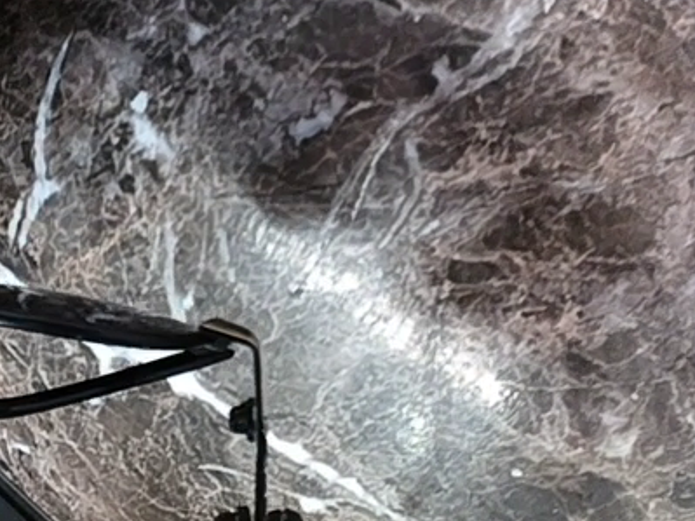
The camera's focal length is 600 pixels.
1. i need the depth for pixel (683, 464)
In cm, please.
13.2
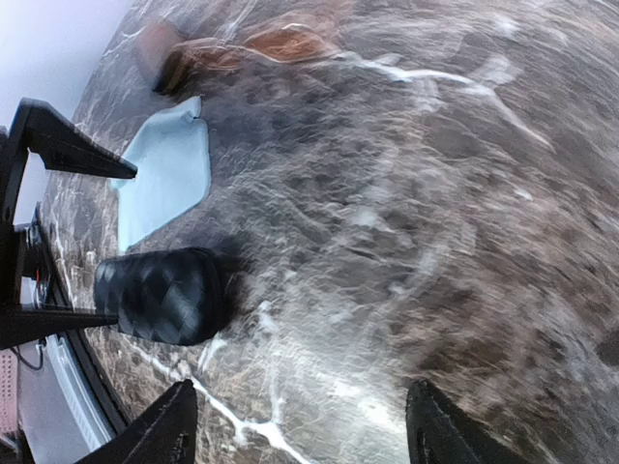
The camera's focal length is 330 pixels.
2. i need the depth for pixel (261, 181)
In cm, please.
20.6
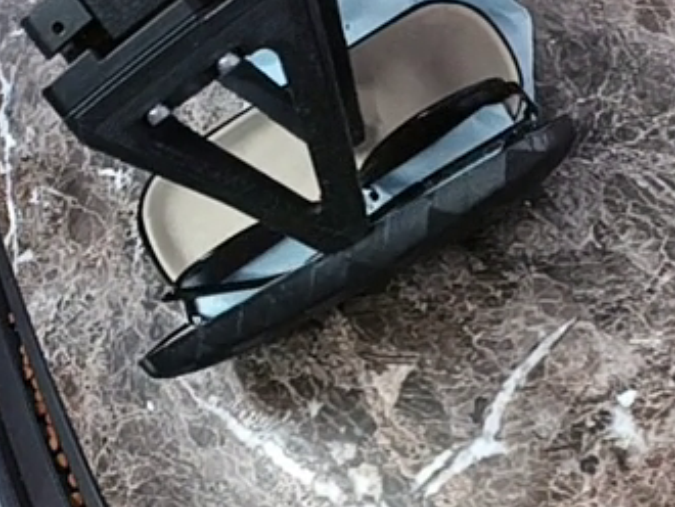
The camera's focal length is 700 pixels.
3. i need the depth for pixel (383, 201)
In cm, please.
22.4
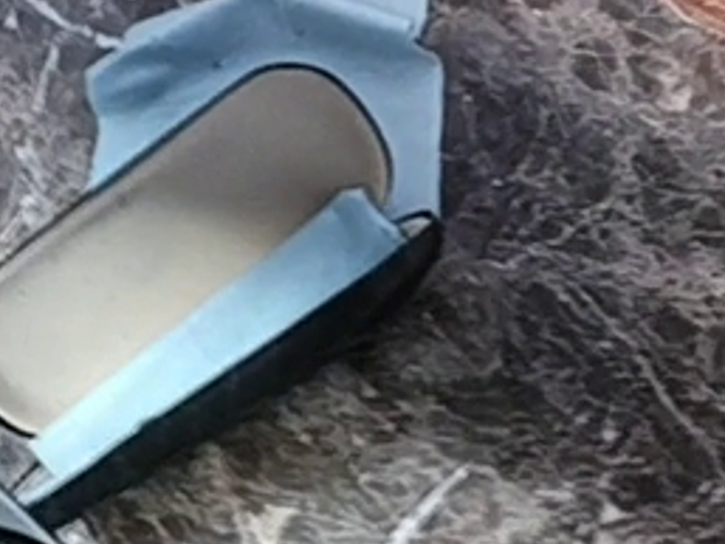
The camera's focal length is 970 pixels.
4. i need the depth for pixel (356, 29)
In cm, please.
32.0
